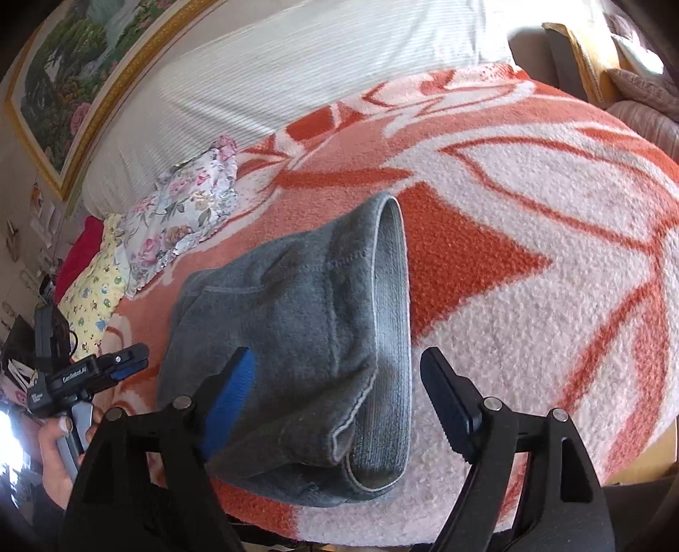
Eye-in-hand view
**how far away is the point at 373,145 from the camera in this shot
Report lengths in mm.**
~369 mm.

**Which is at a greater distance from the camera, the point at 259,239 or the point at 340,110?**
The point at 340,110.

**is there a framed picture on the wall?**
yes, there's a gold-framed picture hanging on the wall.

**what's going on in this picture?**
a black gripper is held over a folded grey piece of clothing on a bed with an orange and white blanket, with pillows, a framed painting and a hand holding another gripper device nearby.

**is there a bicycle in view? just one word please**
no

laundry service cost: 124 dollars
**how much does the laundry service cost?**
the laundry service costs 124 dollars.

**Which is closer: the point at 128,218, the orange blanket near 488,254?**
The orange blanket near 488,254.

